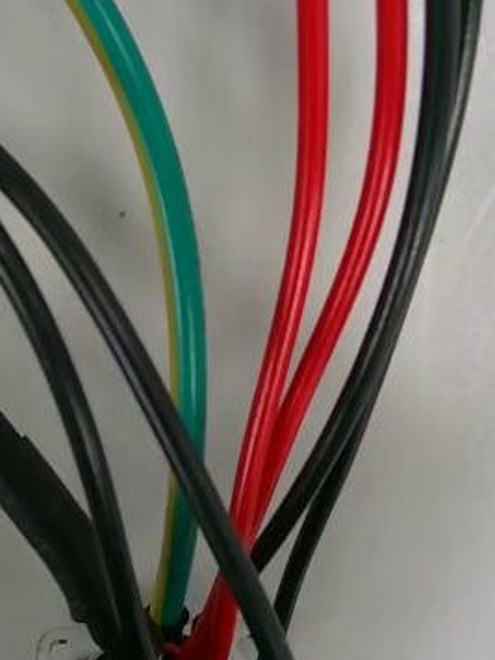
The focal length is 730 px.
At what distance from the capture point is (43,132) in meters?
0.073

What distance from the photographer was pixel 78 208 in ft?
0.252

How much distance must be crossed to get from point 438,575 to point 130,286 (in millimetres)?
54

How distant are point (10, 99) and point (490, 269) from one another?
2.03 inches

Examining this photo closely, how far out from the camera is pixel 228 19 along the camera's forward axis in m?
0.068

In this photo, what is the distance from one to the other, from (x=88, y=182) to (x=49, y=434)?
0.032m

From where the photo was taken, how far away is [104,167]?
0.075 metres

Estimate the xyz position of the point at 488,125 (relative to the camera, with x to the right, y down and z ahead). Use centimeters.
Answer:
(2.3, -1.9, 7.2)

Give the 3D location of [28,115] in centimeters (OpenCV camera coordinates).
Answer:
(-2.2, -2.1, 7.3)

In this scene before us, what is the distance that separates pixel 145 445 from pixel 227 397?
0.012 m

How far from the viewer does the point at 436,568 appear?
93 mm

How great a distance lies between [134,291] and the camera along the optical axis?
81 millimetres

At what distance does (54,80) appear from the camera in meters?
0.072

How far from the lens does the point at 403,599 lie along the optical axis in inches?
3.75

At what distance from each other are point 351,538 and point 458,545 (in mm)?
13

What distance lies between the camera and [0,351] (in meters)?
0.083

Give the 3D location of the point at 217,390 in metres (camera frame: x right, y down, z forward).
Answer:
(-0.004, 0.007, 0.085)
